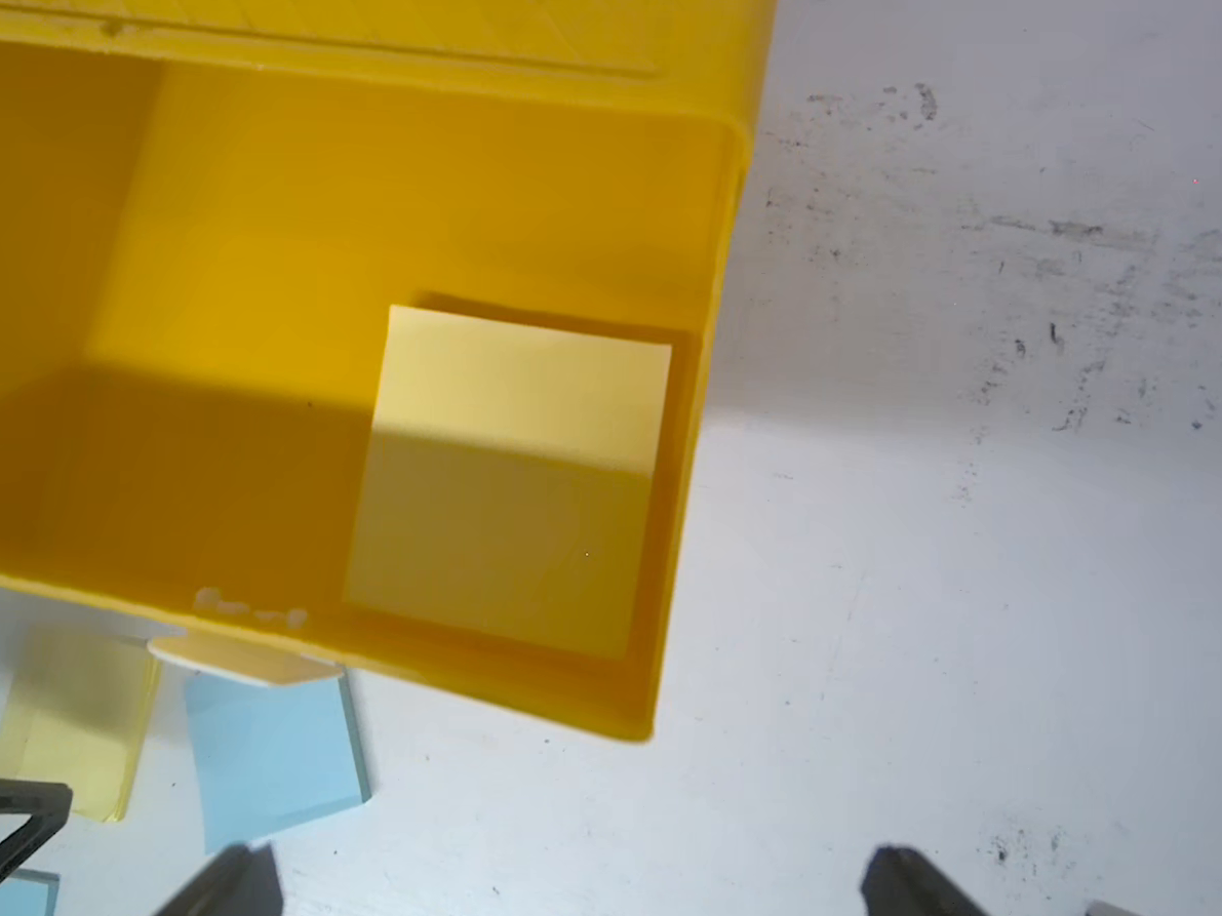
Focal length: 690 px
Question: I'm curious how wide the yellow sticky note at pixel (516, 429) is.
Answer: roughly 7.5 cm

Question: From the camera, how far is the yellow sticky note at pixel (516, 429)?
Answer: roughly 18.1 cm

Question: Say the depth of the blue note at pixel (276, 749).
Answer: roughly 32.9 cm

